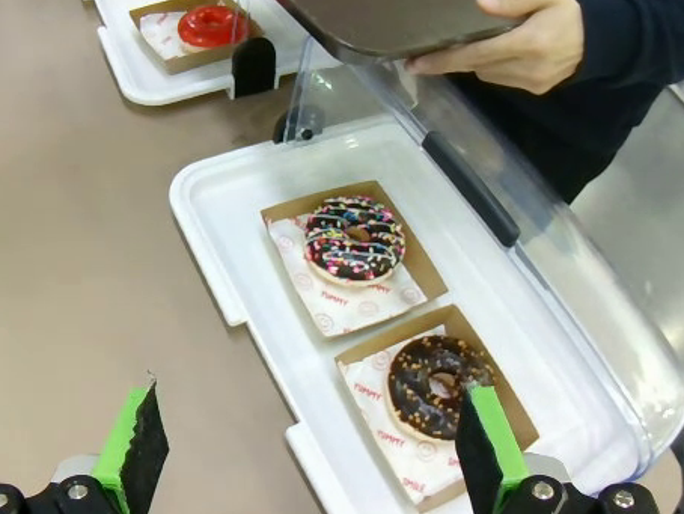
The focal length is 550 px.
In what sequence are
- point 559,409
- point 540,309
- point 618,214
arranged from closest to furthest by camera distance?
point 559,409
point 540,309
point 618,214

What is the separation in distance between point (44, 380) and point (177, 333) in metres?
0.125

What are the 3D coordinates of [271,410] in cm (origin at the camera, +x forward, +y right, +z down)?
(43.5, -5.7, 12.7)

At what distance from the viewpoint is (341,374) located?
1.467ft

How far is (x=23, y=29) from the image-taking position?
649 millimetres

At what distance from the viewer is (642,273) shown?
6.156ft

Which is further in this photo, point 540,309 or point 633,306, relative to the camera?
point 540,309

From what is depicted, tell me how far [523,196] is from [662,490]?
0.352 metres

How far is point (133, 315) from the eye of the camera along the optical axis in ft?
1.495

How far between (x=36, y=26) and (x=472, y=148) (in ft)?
2.147

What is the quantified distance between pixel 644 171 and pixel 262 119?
220.3 cm

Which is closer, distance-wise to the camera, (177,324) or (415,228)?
(177,324)

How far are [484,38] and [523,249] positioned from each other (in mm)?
161

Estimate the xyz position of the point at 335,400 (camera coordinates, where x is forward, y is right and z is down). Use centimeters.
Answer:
(44.3, -0.5, 11.9)

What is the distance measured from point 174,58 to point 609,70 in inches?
18.93

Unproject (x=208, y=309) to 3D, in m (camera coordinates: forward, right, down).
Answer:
(0.474, -0.118, 0.047)

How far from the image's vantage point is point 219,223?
20.15 inches

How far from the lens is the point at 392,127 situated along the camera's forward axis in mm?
622

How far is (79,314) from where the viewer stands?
445 mm

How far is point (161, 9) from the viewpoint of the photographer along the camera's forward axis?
0.667m

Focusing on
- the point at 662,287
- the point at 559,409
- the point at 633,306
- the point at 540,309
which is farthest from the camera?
the point at 662,287

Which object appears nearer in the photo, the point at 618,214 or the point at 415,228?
the point at 415,228

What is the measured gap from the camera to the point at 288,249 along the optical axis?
501mm
